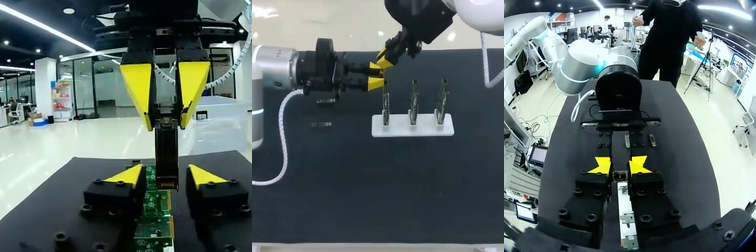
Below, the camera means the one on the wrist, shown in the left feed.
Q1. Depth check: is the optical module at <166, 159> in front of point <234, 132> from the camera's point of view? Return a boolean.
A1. True

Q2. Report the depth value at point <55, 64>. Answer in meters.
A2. 5.947 m.

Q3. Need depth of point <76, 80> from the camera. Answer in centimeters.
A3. 592.3 cm.

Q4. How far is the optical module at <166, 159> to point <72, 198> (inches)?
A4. 16.6 in.

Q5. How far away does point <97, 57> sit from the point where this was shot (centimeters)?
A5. 571.9 cm.

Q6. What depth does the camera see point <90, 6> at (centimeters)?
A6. 277.0 cm.

